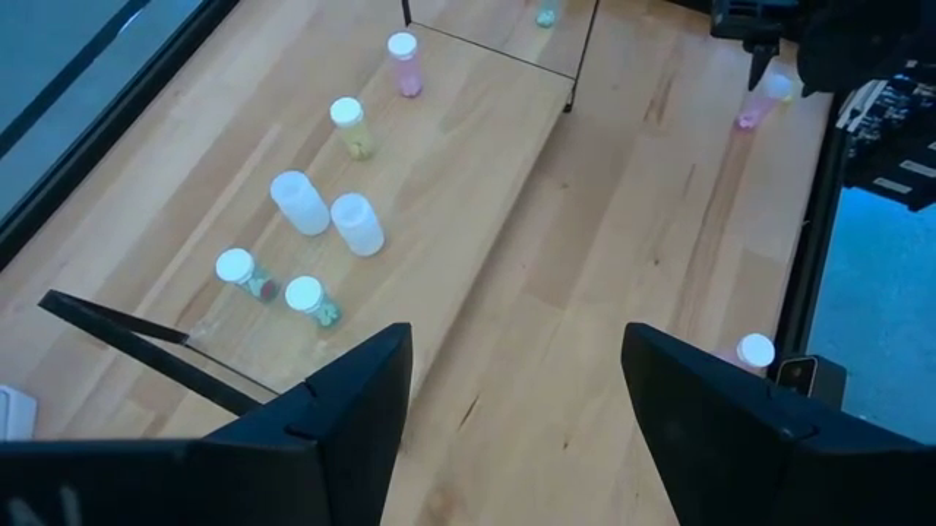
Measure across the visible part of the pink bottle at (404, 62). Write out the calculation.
Physical span ≈ 6.3 cm
Endpoints: (401, 32), (409, 97)
Span in pixels = √((409 - 401)² + (97 - 32)²) = 65 px
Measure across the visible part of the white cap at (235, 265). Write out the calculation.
Physical span ≈ 2.7 cm
Endpoints: (217, 265), (253, 265)
Span in pixels = 253 - 217 = 36 px
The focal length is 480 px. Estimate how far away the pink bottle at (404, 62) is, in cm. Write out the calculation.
Distance = focal length · physical span / span in pixels = 480 · 6.3 / 65 = 46.5 cm
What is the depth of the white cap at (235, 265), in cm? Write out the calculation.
Distance = focal length · physical span / span in pixels = 480 · 2.7 / 36 = 36.0 cm
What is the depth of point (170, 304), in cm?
45.7
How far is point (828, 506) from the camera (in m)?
0.050
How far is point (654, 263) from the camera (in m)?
0.472
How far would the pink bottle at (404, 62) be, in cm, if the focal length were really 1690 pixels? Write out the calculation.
Distance = focal length · physical span / span in pixels = 1690 · 6.3 / 65 = 163.8 cm
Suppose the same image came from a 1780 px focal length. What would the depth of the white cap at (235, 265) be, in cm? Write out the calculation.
Distance = focal length · physical span / span in pixels = 1780 · 2.7 / 36 = 133.5 cm
